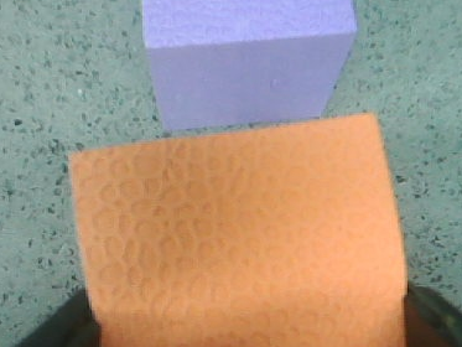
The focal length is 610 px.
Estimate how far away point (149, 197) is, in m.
0.106
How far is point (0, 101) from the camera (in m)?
0.230
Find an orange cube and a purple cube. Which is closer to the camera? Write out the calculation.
Orange cube: pixel (244, 300), depth ≈ 10.5 cm
Purple cube: pixel (239, 20), depth ≈ 17.8 cm
Comparison: 10.5 < 17.8
Answer: orange cube
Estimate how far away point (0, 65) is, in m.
0.234
